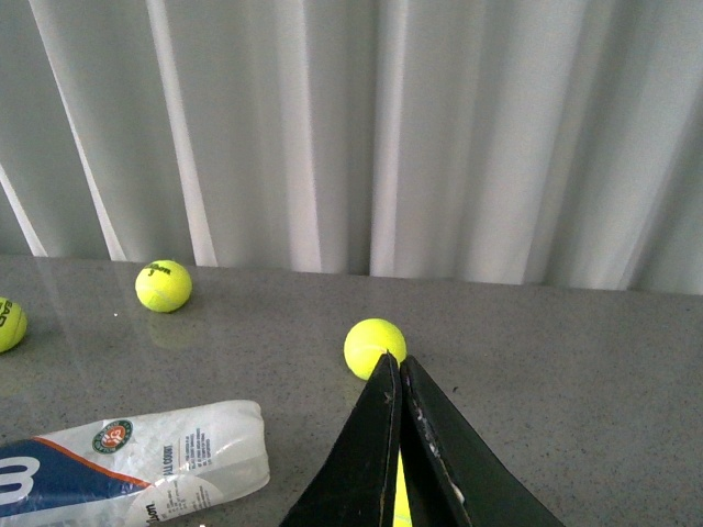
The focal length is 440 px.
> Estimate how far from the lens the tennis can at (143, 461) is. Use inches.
12.3 inches
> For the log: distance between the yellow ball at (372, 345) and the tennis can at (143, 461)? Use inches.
9.0 inches
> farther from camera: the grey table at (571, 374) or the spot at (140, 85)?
The spot at (140, 85)
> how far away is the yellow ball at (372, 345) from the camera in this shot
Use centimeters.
45.1 centimeters
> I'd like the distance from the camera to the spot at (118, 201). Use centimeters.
64.4 centimeters
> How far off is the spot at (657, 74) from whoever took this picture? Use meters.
0.509 meters
